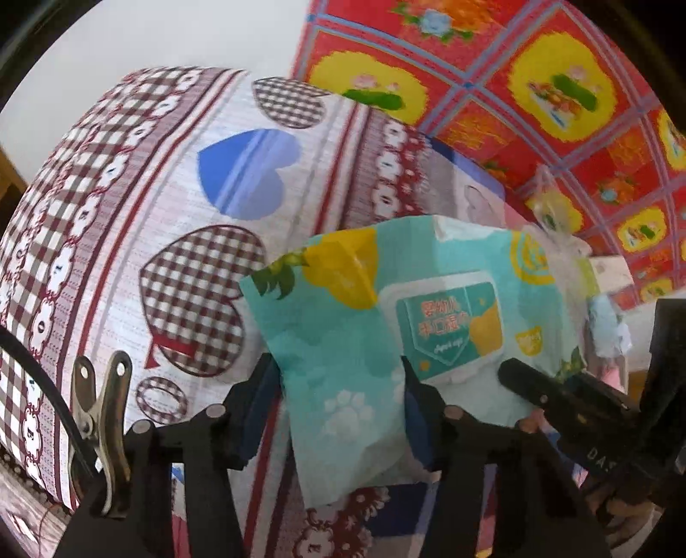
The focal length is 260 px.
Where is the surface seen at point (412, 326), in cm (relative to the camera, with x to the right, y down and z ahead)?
(4.2, 1.7, 13.1)

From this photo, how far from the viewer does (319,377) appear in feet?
0.350

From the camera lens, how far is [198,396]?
115mm

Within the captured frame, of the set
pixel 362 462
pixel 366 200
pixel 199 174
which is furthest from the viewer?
pixel 366 200

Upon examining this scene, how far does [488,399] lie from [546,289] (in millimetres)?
89

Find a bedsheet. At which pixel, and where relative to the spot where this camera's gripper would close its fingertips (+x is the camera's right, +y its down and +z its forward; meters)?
[142, 206], offset (-0.119, -0.089, -0.003)

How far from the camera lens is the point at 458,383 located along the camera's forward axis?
0.134 metres

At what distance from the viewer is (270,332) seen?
11.4 cm

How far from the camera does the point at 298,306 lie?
0.112m

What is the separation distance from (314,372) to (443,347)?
0.074 metres

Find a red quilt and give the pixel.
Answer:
(493, 73)

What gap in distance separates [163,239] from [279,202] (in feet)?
0.245

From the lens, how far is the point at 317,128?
0.588ft

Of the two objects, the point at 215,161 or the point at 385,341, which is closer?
the point at 385,341

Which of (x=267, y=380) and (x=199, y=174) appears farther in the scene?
(x=199, y=174)

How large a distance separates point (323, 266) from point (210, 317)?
6.6 cm

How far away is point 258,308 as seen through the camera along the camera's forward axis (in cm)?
11.5

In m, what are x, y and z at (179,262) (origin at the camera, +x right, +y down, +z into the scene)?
(-0.085, -0.017, 0.128)

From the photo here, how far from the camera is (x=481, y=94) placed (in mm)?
156
